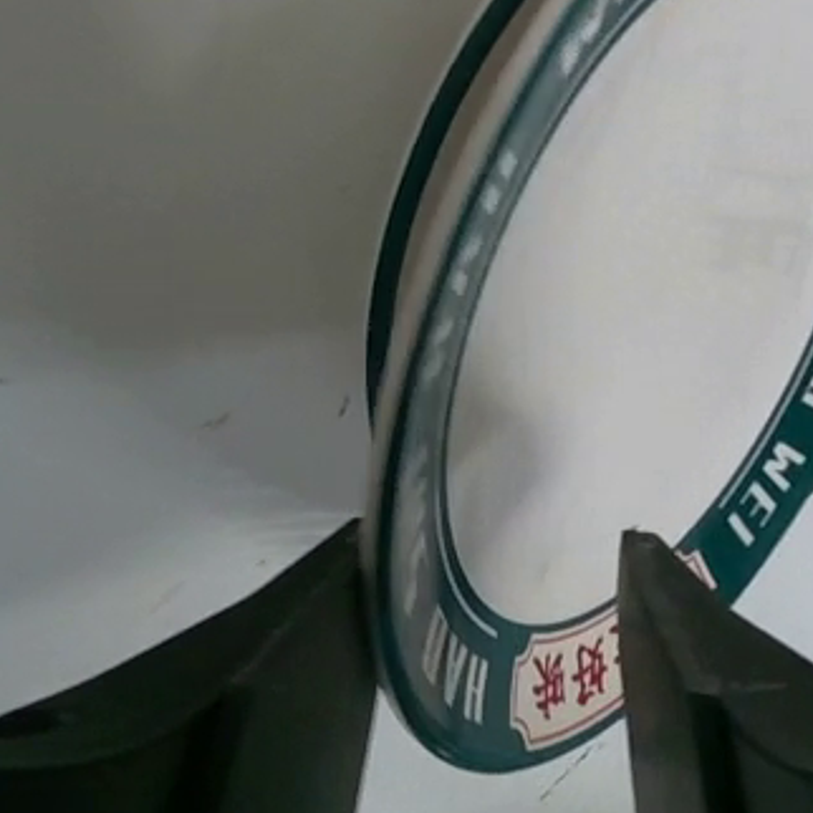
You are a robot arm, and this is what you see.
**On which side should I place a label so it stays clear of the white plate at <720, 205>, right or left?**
left

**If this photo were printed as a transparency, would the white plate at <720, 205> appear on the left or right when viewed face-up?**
right

